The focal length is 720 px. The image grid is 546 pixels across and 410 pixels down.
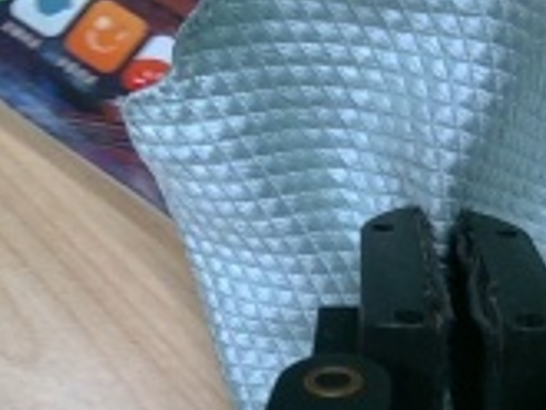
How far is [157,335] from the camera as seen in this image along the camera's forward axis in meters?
0.133

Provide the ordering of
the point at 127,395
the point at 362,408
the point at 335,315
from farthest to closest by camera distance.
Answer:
1. the point at 127,395
2. the point at 335,315
3. the point at 362,408

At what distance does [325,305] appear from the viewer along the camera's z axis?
93mm

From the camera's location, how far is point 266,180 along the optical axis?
10.4 cm

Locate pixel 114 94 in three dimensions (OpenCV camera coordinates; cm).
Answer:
(-2.9, -2.1, 14.2)

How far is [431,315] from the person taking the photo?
7.4 cm

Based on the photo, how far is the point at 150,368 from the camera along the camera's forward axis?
13.1 centimetres

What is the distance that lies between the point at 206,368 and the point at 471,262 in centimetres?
5.8

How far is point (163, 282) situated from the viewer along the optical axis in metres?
0.136

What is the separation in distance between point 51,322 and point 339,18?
0.253ft

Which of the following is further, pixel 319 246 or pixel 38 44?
pixel 38 44

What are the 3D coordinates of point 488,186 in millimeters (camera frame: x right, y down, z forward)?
(31, -3, 100)

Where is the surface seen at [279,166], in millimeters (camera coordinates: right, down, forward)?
(1, -5, 104)

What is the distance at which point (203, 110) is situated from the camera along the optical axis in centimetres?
10.9

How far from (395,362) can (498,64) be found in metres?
0.047

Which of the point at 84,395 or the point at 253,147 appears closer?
the point at 253,147

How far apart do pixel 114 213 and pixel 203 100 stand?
4.2 centimetres

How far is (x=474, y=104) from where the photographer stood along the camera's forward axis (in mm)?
98

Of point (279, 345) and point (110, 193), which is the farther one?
point (110, 193)

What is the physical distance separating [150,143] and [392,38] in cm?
3.9

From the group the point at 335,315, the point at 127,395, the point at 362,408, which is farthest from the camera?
the point at 127,395

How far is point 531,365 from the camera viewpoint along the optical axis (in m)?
0.069
